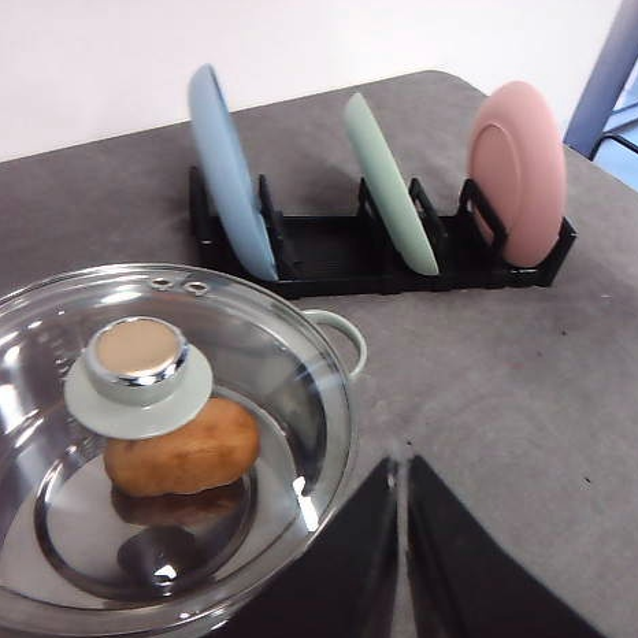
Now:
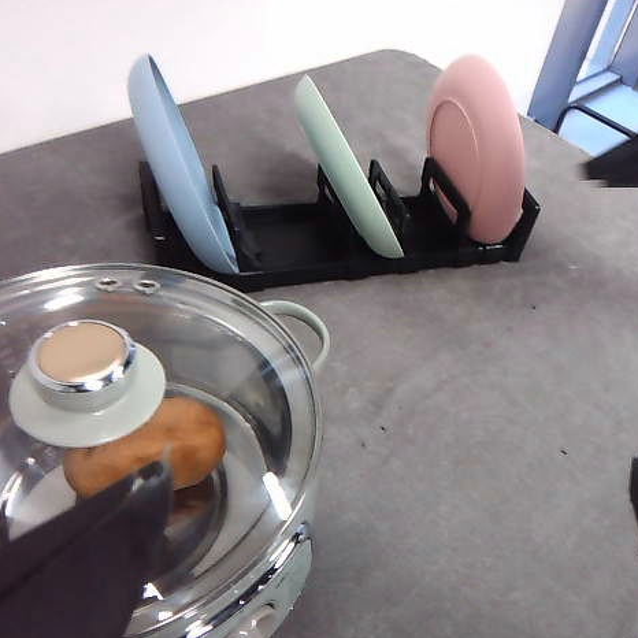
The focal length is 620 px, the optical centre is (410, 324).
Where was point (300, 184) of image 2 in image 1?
[341, 197]
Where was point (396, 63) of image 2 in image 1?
[439, 85]
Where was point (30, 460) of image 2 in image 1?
[72, 448]
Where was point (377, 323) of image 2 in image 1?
[408, 338]
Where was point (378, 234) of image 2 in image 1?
[416, 251]
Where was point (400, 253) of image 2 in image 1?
[435, 271]
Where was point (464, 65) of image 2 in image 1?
[512, 90]
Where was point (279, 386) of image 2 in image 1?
[316, 395]
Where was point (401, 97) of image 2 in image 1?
[443, 118]
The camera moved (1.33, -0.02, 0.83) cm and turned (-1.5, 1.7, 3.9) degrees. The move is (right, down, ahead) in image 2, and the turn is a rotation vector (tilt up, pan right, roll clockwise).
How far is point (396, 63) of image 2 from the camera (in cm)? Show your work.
Match in image 1: (439, 85)
Lens distortion: small
With the camera's turn undone = (439, 85) rotated by (1.5, -1.7, -3.9) degrees = (404, 66)
Disparity in x = 404 - 396 = 8 px, too small to triangulate
Depth by eye ~ 108.4 cm
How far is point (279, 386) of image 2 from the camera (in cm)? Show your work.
Match in image 1: (316, 395)
Lens distortion: small
With the camera's turn undone = (316, 395) rotated by (1.5, -1.7, -3.9) degrees = (302, 386)
Disparity in x = 302 - 279 = 23 px
Pixels from centre = 302 - 410 = -108 px
Depth = (focal length * move right - pixels from centre * move ahead) / disparity = (620 * 1.33 - (-108) * 0.83) / 23 = (824.6 - (-89.64)) / 23 = 914.24 / 23 = 39.7 cm
